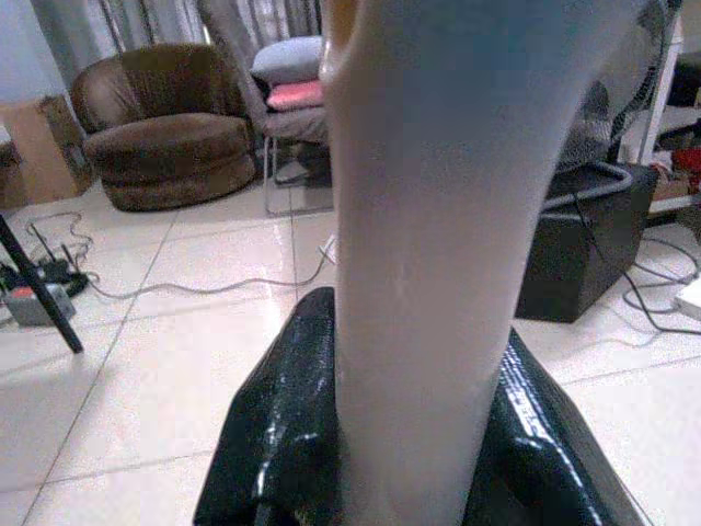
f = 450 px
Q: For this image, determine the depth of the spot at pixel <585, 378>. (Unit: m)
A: 0.926 metres.
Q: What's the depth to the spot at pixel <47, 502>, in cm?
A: The spot at pixel <47, 502> sits about 82.4 centimetres away.
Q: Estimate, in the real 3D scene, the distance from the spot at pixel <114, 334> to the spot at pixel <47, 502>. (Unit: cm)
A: Close to 47.2 centimetres.
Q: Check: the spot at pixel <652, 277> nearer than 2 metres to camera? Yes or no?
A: yes
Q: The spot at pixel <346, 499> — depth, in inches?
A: It's about 2.6 inches away.
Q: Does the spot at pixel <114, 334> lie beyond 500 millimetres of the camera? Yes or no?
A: yes
